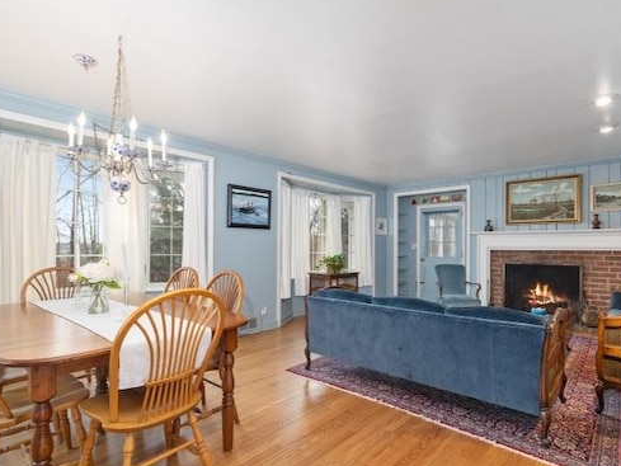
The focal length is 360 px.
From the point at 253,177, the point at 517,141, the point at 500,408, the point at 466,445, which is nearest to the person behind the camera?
the point at 466,445

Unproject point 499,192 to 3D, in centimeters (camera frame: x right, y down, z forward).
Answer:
(298, -63, 551)

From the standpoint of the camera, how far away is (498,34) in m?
1.95

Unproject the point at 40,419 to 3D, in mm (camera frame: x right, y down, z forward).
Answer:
(-1001, 698, 1405)

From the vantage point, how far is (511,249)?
17.5 ft

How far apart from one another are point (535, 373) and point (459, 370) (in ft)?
1.48

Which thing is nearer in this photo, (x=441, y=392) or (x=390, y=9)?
(x=390, y=9)

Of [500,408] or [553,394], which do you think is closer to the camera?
[553,394]

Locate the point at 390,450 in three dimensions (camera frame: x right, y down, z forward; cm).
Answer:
(46, 122, 198)

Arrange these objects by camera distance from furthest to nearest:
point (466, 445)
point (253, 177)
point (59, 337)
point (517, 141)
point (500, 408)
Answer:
1. point (253, 177)
2. point (517, 141)
3. point (500, 408)
4. point (466, 445)
5. point (59, 337)

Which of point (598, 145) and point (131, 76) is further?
point (598, 145)

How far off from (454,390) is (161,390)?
1779 mm

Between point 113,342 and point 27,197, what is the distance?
2483mm

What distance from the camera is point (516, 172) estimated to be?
531 cm

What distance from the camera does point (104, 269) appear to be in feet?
7.15

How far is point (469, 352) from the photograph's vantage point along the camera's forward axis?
2.21m

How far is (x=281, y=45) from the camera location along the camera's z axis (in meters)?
2.15

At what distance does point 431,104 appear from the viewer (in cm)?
296

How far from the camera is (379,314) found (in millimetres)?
2672

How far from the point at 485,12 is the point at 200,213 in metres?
3.34

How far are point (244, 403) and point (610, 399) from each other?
2698 mm

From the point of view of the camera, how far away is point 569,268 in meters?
4.87

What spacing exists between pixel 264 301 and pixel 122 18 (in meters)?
3.49
